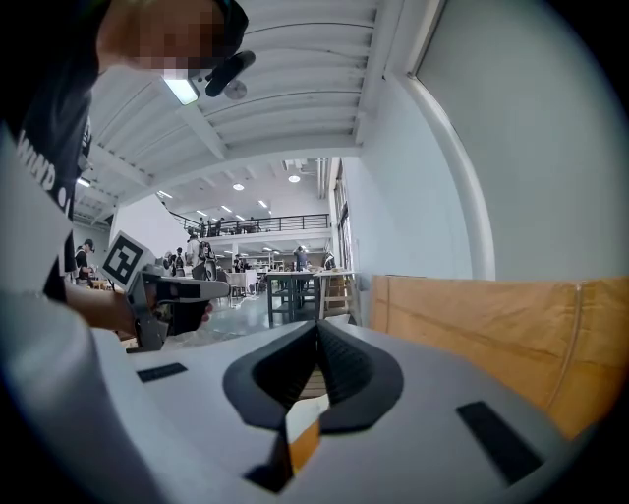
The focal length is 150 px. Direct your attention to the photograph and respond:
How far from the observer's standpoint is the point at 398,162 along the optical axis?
1009 millimetres

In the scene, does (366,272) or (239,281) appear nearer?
(366,272)

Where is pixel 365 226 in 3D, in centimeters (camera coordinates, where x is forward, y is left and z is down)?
(204.5, -70.7, -28.4)

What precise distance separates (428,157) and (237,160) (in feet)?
7.274

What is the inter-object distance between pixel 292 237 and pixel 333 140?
420.2cm

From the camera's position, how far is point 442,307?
0.590m

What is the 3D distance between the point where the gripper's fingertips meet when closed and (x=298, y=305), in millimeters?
2347

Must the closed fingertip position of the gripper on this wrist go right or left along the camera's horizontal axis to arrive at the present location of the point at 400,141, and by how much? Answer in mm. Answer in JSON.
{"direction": "right", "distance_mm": 666}

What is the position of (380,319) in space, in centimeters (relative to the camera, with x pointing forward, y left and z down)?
(130.1, -64.1, 71.7)

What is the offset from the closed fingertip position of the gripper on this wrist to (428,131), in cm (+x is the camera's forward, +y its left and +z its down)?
(49.3, -66.7, -72.5)

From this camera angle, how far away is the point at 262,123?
1499mm

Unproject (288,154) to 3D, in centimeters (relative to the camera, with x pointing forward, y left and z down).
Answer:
(180.8, 37.3, -126.5)

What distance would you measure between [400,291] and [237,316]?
266.2cm

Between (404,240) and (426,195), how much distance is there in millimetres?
411

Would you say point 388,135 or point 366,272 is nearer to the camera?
point 388,135

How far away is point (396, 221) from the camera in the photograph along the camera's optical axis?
117.5 centimetres

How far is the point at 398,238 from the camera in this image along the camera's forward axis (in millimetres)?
1163

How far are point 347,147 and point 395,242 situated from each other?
1.433 meters

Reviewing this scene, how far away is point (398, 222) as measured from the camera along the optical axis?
1.142 metres

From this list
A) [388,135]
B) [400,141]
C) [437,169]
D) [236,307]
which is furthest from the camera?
[236,307]

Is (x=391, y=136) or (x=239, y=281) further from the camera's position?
(x=239, y=281)

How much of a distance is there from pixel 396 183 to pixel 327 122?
4.245 ft

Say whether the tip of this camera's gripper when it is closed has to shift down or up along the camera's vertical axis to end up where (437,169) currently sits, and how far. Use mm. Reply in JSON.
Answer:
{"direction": "up", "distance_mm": 477}

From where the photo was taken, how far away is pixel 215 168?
1.841 metres

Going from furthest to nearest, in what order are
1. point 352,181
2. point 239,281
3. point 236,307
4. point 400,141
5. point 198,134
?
point 239,281
point 236,307
point 352,181
point 198,134
point 400,141

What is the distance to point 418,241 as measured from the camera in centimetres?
89.4

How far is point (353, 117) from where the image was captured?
4.922ft
